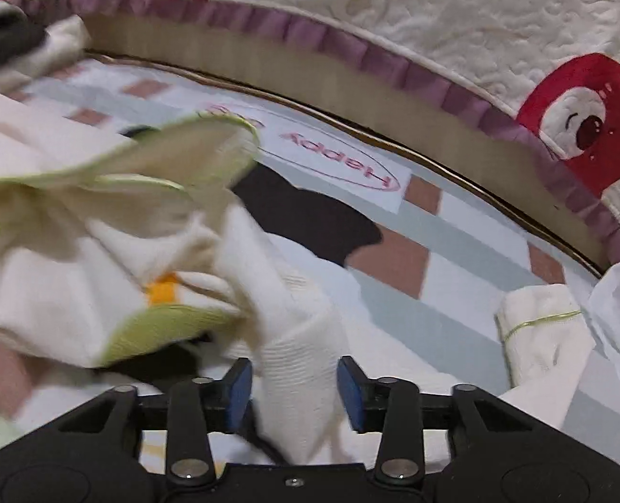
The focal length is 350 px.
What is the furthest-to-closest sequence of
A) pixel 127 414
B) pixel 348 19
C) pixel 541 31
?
1. pixel 348 19
2. pixel 541 31
3. pixel 127 414

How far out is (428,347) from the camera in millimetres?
286

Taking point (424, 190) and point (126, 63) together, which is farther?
point (126, 63)

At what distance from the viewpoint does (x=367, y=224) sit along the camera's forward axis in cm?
38.0

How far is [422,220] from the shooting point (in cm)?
41.1

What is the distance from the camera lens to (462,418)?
72 millimetres

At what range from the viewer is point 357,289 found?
1.023ft

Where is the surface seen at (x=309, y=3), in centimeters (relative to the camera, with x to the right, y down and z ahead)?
(0.4, -34.0, 39.5)

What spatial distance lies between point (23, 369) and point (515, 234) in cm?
57.8

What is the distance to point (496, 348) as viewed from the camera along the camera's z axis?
30.2 centimetres

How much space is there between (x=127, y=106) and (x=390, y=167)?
40.4 cm

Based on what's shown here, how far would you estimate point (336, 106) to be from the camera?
483mm

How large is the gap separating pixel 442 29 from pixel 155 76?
0.486 m

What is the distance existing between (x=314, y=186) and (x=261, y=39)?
0.839 ft

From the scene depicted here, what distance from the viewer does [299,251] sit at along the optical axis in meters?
0.323

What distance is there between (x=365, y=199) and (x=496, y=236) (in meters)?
0.192

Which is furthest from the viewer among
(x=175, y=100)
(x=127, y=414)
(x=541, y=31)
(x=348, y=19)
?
(x=175, y=100)

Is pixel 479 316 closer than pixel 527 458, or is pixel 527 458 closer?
pixel 527 458

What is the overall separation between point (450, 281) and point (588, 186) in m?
0.270

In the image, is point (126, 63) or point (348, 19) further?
point (126, 63)

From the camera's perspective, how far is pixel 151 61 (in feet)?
1.761

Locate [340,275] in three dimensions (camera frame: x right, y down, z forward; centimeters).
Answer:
(2.8, 2.2, 31.8)

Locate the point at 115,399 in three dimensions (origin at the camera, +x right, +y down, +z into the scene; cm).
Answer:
(-4.8, 3.6, 7.3)
